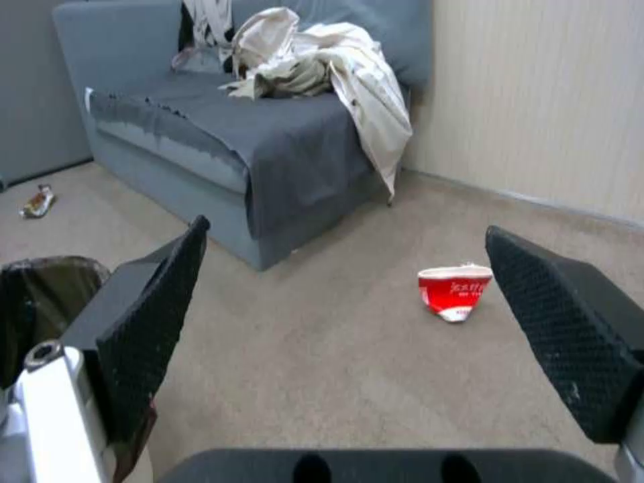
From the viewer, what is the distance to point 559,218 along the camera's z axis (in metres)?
0.980

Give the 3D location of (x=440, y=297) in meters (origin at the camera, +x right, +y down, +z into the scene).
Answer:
(0.242, 0.086, 0.680)

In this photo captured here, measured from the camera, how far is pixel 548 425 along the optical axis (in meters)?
0.504

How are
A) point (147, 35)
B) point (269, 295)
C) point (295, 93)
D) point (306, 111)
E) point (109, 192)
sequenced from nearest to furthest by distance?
point (269, 295)
point (306, 111)
point (295, 93)
point (109, 192)
point (147, 35)

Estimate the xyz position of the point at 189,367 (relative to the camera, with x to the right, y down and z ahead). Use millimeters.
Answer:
(-265, 185, 644)

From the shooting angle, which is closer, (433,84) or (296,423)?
(296,423)

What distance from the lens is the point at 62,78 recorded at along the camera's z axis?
1534mm

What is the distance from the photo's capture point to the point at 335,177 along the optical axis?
2.991ft

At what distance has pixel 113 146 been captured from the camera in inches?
54.75

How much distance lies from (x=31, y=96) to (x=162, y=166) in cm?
93.7

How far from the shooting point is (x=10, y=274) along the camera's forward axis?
1.390ft

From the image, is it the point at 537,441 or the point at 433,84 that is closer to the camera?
the point at 537,441

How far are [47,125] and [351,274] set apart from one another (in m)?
1.627

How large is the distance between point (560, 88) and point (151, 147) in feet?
4.126

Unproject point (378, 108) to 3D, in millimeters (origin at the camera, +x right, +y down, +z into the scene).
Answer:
(160, -292, 954)

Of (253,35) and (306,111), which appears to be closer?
(306,111)

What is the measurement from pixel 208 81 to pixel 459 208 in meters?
1.035

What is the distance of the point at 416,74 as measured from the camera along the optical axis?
110.4 centimetres

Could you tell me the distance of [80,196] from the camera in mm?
1359

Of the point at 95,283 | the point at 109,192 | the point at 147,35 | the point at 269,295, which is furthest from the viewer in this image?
the point at 147,35

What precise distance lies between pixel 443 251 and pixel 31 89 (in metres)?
1.832

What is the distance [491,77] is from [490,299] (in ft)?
1.995

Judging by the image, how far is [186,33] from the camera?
5.528ft
